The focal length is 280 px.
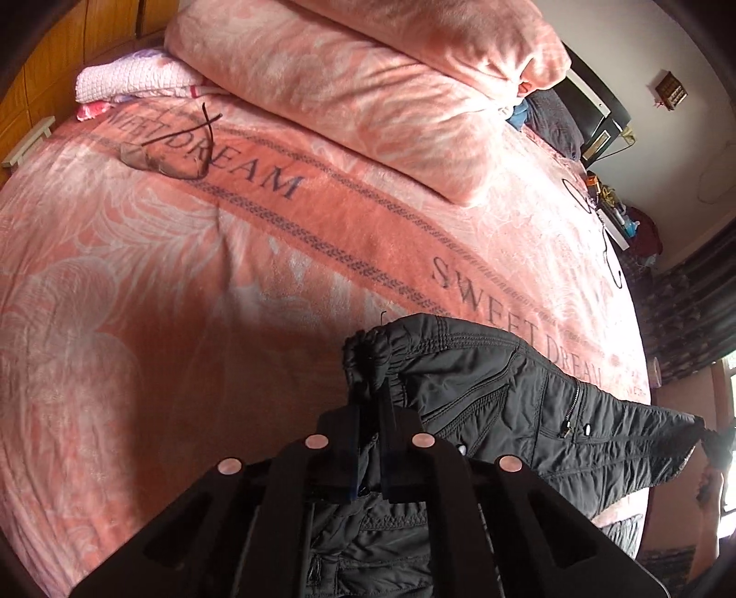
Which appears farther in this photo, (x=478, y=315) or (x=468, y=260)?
(x=468, y=260)

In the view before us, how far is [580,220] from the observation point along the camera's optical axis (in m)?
0.682

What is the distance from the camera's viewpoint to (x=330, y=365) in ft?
0.734

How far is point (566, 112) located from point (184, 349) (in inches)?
68.22

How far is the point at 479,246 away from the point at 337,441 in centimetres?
36.0

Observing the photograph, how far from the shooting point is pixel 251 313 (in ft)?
0.709

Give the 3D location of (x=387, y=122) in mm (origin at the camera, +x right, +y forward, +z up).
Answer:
(24, 295, 238)

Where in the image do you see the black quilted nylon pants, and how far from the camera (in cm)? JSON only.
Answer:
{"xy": [506, 382], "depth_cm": 19.4}

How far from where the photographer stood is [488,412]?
0.598ft

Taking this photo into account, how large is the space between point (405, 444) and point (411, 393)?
100mm

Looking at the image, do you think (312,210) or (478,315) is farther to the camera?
(478,315)

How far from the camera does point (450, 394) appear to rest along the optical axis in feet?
0.583

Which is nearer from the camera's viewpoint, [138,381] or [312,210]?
[138,381]

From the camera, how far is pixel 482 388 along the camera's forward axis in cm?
18.6

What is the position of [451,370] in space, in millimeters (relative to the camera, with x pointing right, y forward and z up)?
(57, 185, -40)

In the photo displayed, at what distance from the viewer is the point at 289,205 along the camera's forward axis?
0.272 metres

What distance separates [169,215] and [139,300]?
93 mm

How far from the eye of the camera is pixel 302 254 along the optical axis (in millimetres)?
254
